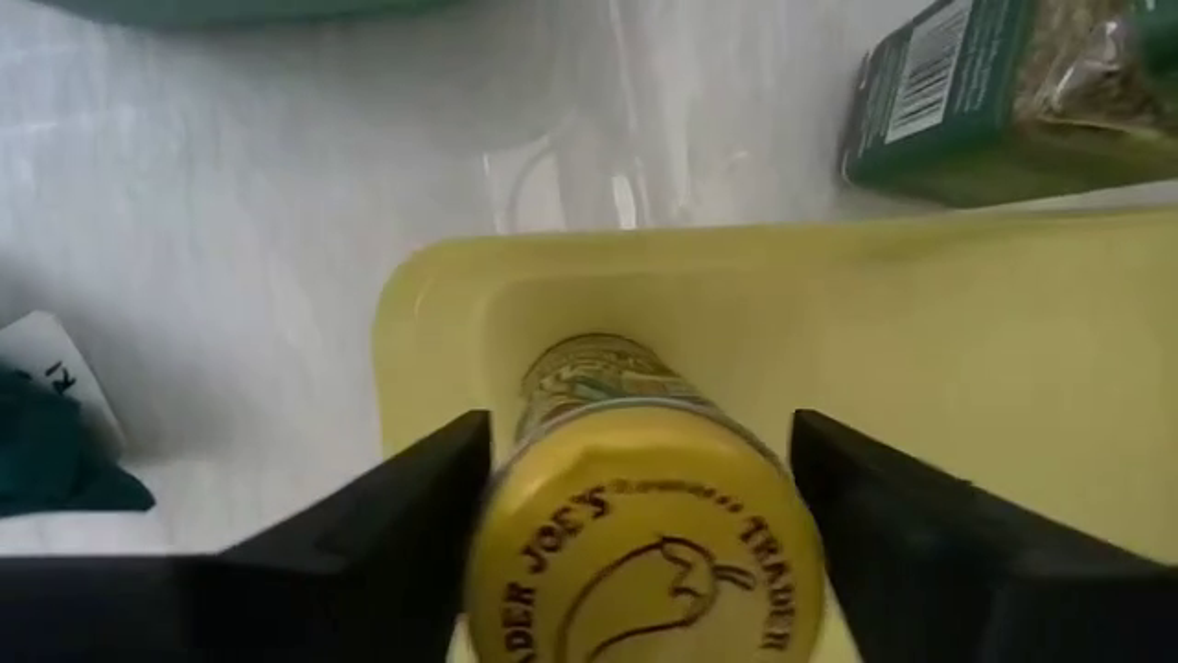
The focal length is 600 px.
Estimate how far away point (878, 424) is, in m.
0.199
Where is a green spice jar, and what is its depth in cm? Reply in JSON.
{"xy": [994, 83], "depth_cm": 11.0}
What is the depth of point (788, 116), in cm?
18.8
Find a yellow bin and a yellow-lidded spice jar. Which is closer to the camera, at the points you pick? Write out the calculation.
Yellow bin: pixel (958, 350), depth ≈ 19.9 cm
Yellow-lidded spice jar: pixel (635, 542), depth ≈ 7.4 cm
Comparison: 7.4 < 19.9
Closer to the camera: yellow-lidded spice jar
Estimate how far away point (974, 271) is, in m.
0.195
